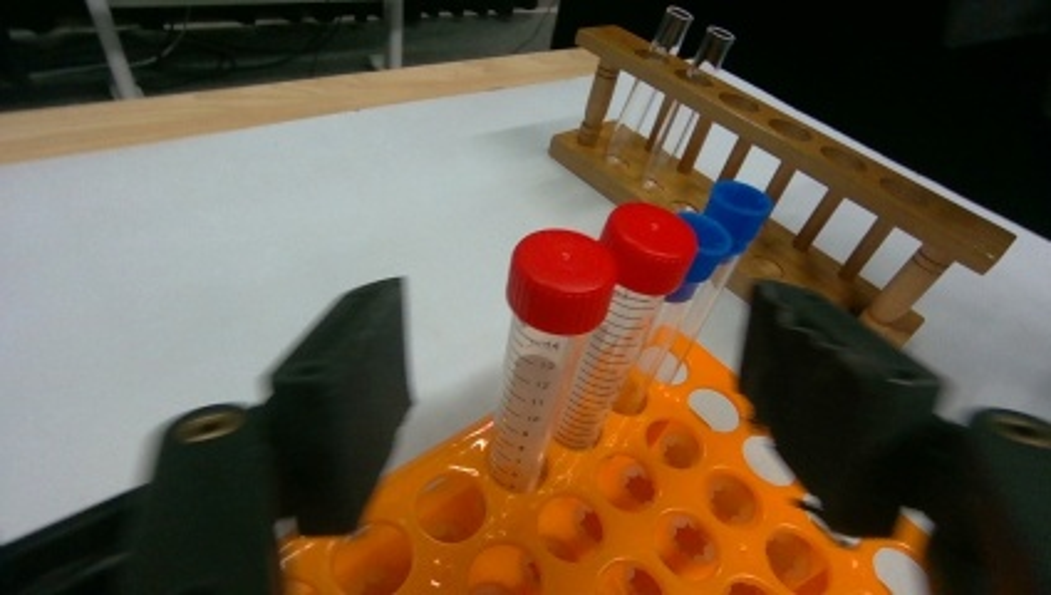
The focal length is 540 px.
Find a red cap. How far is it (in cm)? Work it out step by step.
Position in the image: (563, 268)
Opposite edges: (511, 269), (610, 294)
Apparent size = sqrt((610 - 511)**2 + (294 - 269)**2) = 102 px
Physical size ~ 1.9 cm
Distance from the camera = focal length * physical size / apparent size = 540 * 1.9 / 102 = 10.1 cm
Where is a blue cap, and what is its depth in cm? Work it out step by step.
Position in the image: (739, 207)
Opposite edges: (710, 199), (757, 230)
Apparent size = sqrt((757 - 710)**2 + (230 - 199)**2) = 56 px
Physical size ~ 1.5 cm
Distance from the camera = focal length * physical size / apparent size = 540 * 1.5 / 56 = 14.5 cm
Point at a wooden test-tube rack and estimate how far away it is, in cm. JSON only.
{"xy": [960, 239], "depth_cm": 21.8}
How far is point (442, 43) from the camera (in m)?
2.106
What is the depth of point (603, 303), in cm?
10.1
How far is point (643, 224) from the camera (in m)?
0.117
